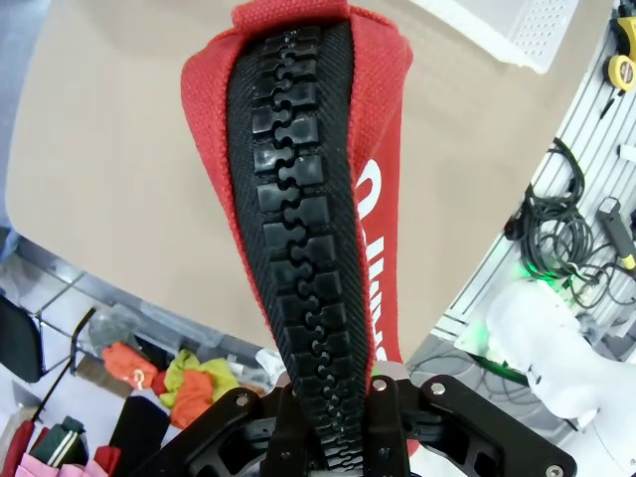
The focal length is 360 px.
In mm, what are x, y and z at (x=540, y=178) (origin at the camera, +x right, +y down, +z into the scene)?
(359, -108, 508)

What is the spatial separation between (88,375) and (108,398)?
0.337m

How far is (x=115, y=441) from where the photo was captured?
108.7 centimetres

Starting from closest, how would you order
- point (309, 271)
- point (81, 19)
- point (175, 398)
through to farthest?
point (309, 271)
point (81, 19)
point (175, 398)

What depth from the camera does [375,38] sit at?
0.077m

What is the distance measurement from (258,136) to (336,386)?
60mm

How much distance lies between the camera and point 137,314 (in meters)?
1.459

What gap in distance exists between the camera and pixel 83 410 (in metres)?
1.757

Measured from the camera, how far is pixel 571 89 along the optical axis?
0.324m

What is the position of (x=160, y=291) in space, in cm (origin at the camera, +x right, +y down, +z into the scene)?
(-19.6, 5.7, 41.0)

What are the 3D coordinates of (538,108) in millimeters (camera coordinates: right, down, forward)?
(245, -153, 335)

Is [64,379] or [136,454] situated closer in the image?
[136,454]

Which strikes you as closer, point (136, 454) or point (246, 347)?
point (136, 454)

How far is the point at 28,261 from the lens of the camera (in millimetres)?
1377

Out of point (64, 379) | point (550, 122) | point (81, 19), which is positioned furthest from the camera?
point (64, 379)

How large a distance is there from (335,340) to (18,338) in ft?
5.309

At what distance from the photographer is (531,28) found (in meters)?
0.273

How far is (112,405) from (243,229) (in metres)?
2.225

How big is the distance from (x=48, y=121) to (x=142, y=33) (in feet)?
0.505

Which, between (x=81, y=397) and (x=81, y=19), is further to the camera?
(x=81, y=397)

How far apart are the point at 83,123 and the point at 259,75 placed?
36.5 centimetres

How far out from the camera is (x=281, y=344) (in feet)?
0.263

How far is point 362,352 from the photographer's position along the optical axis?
8.2cm
